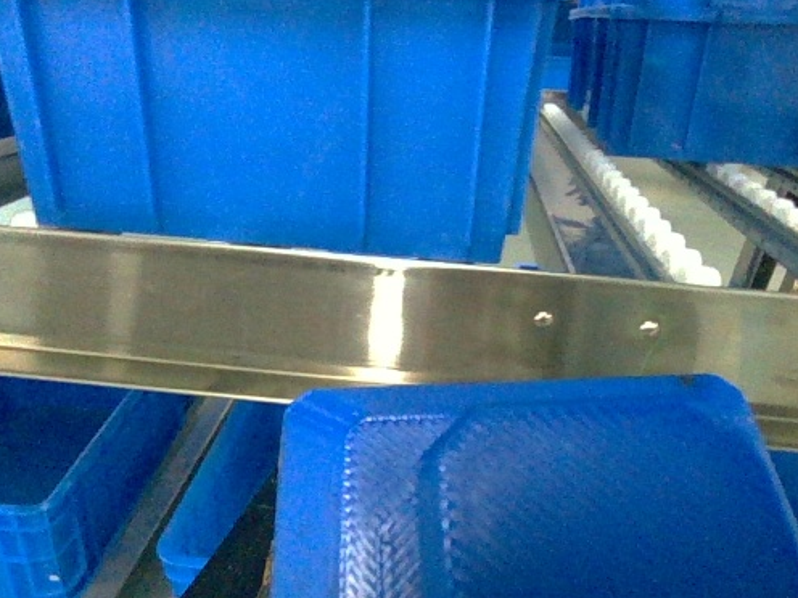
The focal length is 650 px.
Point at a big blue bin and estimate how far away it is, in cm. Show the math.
Position in the image: (288, 98)
Endpoints: (3, 78), (535, 116)
Apparent size = √((535 - 3)² + (116 - 78)²) = 533 px
Real size ≈ 30.9 cm
Depth = focal length · real size / apparent size = 650 · 30.9 / 533 = 37.7 cm
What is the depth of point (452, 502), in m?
0.068
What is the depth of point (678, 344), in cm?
35.3
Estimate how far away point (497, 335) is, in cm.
35.5
